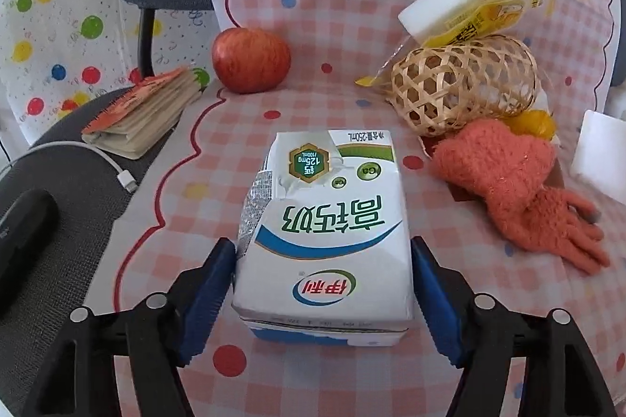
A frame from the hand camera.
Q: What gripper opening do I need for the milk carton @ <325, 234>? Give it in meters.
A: ~0.063 m.
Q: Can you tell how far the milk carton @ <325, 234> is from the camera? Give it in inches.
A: ~4.4 in.
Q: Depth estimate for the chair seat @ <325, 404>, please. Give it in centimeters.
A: ~9.2 cm.
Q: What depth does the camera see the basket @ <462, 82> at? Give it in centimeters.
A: ~17.9 cm.
